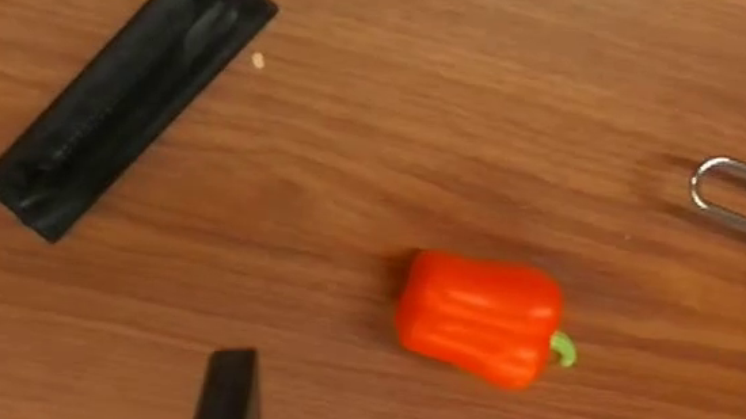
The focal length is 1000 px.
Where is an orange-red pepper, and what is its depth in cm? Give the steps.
Location: (479, 307)
Endpoints: (404, 290), (572, 345)
Apparent span = sqrt((572 - 404)**2 + (345 - 290)**2) = 177 px
True span ~ 7.0 cm
Distance = focal length * true span / apparent span = 1000 * 7.0 / 177 = 39.5 cm
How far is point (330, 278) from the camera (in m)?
0.391
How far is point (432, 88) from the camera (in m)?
0.372
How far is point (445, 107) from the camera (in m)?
0.375
